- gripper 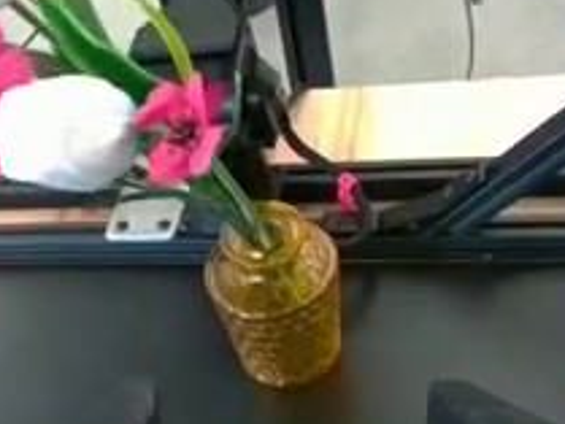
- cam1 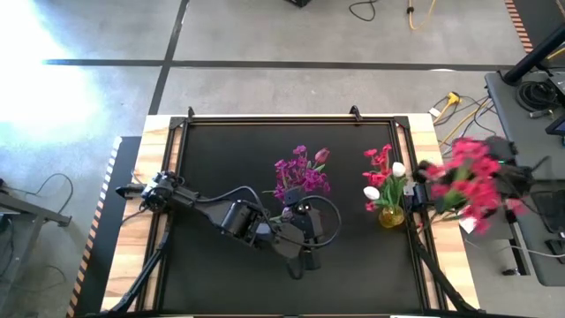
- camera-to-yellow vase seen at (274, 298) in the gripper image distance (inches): 18
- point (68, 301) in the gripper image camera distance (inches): 23
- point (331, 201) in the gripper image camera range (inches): 24
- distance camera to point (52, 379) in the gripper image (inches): 21
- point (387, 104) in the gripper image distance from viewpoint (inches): 27
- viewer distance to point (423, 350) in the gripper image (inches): 20
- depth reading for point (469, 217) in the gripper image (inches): 22
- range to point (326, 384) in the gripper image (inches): 20
